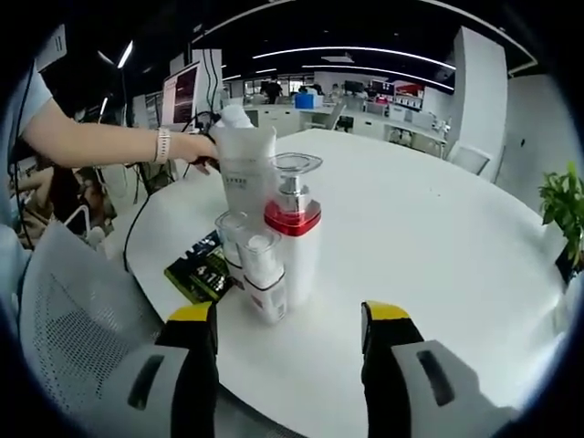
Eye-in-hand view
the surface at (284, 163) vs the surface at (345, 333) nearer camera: The surface at (284, 163)
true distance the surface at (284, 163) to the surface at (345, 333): 18 centimetres
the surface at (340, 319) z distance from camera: 19 centimetres
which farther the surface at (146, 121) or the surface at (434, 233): The surface at (146, 121)
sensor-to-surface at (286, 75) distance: 432 centimetres
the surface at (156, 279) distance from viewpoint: 23 centimetres
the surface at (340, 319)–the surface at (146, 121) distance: 583 centimetres
